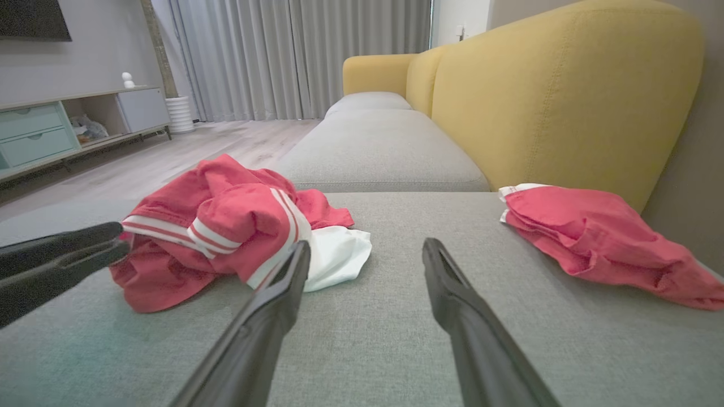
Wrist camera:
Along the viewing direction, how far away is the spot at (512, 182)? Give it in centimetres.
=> 60.7
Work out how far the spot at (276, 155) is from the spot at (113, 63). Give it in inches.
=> 73.4
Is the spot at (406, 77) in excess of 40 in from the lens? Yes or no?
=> yes
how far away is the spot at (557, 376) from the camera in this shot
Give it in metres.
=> 0.181
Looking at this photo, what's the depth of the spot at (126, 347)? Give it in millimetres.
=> 203
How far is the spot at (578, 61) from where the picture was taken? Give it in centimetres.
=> 46.2
